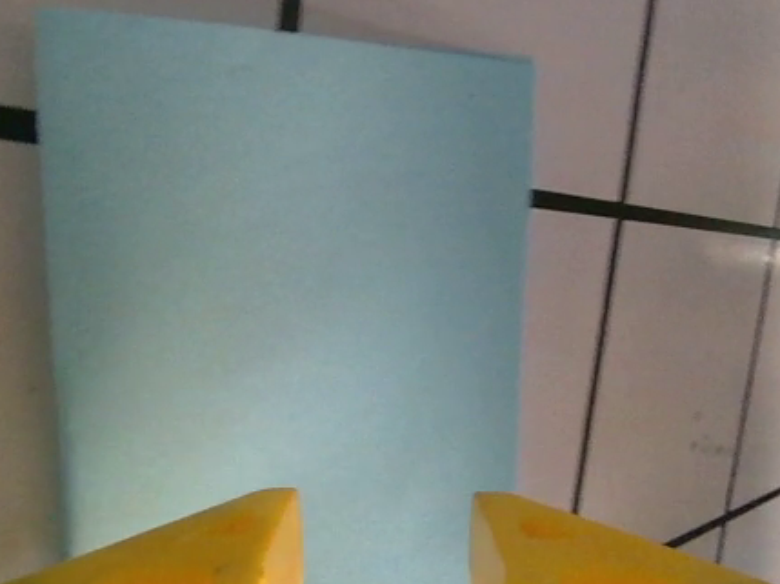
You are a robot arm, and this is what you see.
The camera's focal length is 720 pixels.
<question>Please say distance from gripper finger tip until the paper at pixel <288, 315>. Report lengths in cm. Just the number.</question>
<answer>3.6</answer>
